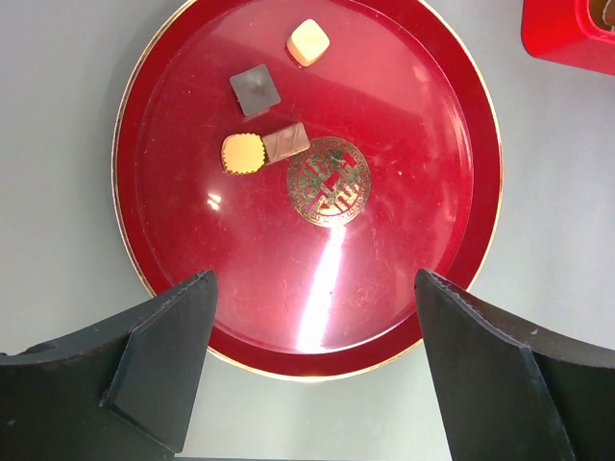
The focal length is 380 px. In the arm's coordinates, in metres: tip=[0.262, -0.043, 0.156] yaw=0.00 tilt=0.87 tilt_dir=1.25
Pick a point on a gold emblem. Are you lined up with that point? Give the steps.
Gold emblem: at (328, 181)
Where the gripper would land if lowered vertically: (251, 247)
Error right in the image: about 0.060 m
Error up in the image: about 0.049 m
Image right, in the arm's axes = (cos(yaw), sin(yaw)) = (cos(0.00), sin(0.00)) = (1.000, 0.000)
Image up, in the arm's axes = (-sin(yaw), cos(yaw)) = (0.000, 1.000)
Move = error right * image right + error up * image up = 0.060 * (1.000, 0.000) + 0.049 * (0.000, 1.000) = (0.060, 0.049) m
Goal = tip + move = (0.262, -0.043) + (0.060, 0.049) = (0.322, 0.006) m
Length of the move = sqrt(0.060^2 + 0.049^2) = 0.077 m
Lined up (within 0.02 m)? 0.077 >= 0.02, so no
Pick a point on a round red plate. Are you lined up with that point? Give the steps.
Round red plate: at (402, 165)
Where the gripper would land if lowered vertically: (251, 247)
Error right in the image: about 0.126 m
Error up in the image: about 0.064 m
Image right, in the arm's axes = (cos(yaw), sin(yaw)) = (cos(0.00), sin(0.00)) = (1.000, 0.000)
Image up, in the arm's axes = (-sin(yaw), cos(yaw)) = (0.000, 1.000)
Move = error right * image right + error up * image up = 0.126 * (1.000, 0.000) + 0.064 * (0.000, 1.000) = (0.126, 0.064) m
Goal = tip + move = (0.262, -0.043) + (0.126, 0.064) = (0.388, 0.021) m
Length of the move = sqrt(0.126^2 + 0.064^2) = 0.141 m
Lined up (within 0.02 m)? 0.141 >= 0.02, so no
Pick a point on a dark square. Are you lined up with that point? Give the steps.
Dark square: at (253, 85)
Where the gripper would land if lowered vertically: (251, 247)
Error right in the image: about -0.002 m
Error up in the image: about 0.111 m
Image right, in the arm's axes = (cos(yaw), sin(yaw)) = (cos(0.00), sin(0.00)) = (1.000, 0.000)
Image up, in the arm's axes = (-sin(yaw), cos(yaw)) = (0.000, 1.000)
Move = error right * image right + error up * image up = -0.002 * (1.000, 0.000) + 0.111 * (0.000, 1.000) = (-0.002, 0.111) m
Goal = tip + move = (0.262, -0.043) + (-0.002, 0.111) = (0.260, 0.068) m
Length of the move = sqrt((-0.002)^2 + 0.111^2) = 0.111 m
Lined up (within 0.02 m)? 0.111 >= 0.02, so no
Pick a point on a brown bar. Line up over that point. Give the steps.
Brown bar: at (289, 141)
Where the gripper would land if lowered vertically: (251, 247)
Error right in the image: about 0.024 m
Error up in the image: about 0.076 m
Image right, in the arm's axes = (cos(yaw), sin(yaw)) = (cos(0.00), sin(0.00)) = (1.000, 0.000)
Image up, in the arm's axes = (-sin(yaw), cos(yaw)) = (0.000, 1.000)
Move = error right * image right + error up * image up = 0.024 * (1.000, 0.000) + 0.076 * (0.000, 1.000) = (0.024, 0.076) m
Goal = tip + move = (0.262, -0.043) + (0.024, 0.076) = (0.286, 0.033) m
Length of the move = sqrt(0.024^2 + 0.076^2) = 0.080 m
Already lined up (within 0.02 m)? 0.080 >= 0.02, so no
